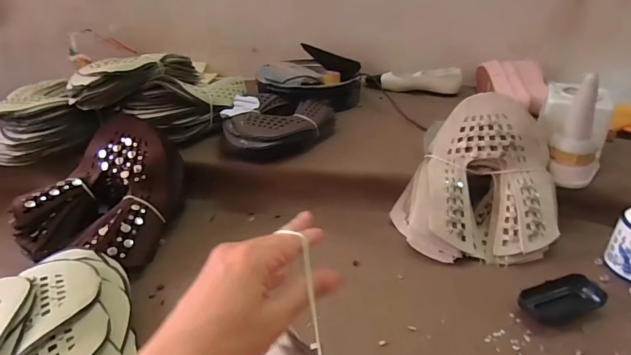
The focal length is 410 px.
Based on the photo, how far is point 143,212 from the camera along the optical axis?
0.62 m

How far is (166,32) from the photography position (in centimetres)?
119.1

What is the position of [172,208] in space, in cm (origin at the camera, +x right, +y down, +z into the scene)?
(-23.9, 5.2, 68.9)

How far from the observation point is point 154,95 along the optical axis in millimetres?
755

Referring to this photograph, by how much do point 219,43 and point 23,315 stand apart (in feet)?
3.23

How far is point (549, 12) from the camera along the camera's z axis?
115.4 cm

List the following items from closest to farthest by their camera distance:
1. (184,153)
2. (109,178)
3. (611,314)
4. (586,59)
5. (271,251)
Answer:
(271,251), (611,314), (109,178), (184,153), (586,59)

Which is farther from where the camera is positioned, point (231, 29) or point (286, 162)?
point (231, 29)

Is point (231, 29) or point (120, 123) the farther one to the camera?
point (231, 29)

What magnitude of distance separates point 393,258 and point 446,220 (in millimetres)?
99

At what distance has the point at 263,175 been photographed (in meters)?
0.77

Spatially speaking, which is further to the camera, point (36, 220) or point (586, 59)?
point (586, 59)

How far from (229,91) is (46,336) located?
0.56 m

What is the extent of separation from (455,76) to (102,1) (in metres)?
0.97

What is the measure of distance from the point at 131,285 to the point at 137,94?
356 mm

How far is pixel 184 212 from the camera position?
71.3cm

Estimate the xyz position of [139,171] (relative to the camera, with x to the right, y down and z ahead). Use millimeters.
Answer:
(-281, -9, 654)

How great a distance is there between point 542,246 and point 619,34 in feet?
2.50

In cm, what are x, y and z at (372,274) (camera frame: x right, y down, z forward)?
(8.3, 14.1, 59.8)

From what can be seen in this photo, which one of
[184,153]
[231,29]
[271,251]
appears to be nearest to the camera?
[271,251]

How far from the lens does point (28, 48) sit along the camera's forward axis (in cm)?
121.2

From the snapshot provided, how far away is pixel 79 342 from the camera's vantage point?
1.486 ft

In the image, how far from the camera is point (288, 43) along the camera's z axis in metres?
1.36
